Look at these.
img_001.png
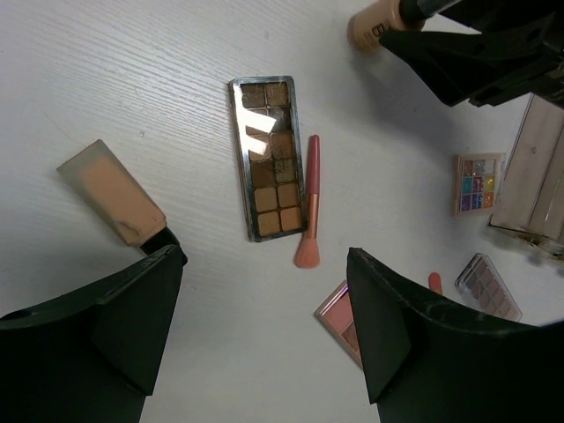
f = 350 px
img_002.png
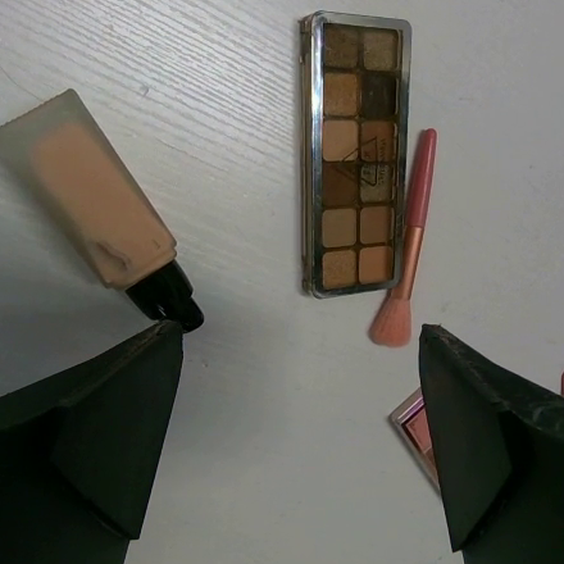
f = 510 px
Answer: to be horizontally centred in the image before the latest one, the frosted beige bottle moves left.
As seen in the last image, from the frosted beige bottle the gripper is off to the right.
